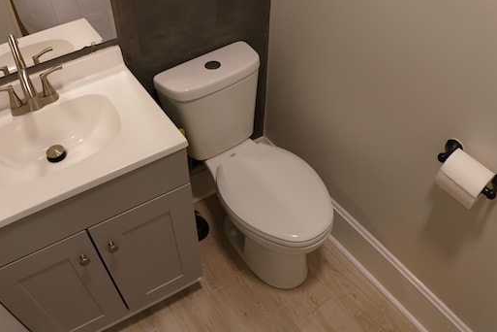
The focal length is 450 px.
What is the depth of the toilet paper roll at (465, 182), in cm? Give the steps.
Edge pixels: (441, 164), (480, 194)
Real size ≈ 12.3 cm
Size in the image = √((480 - 441)² + (194 - 164)²) = 49 px
Depth = focal length · real size / size in the image = 450 · 12.3 / 49 = 113.0 cm
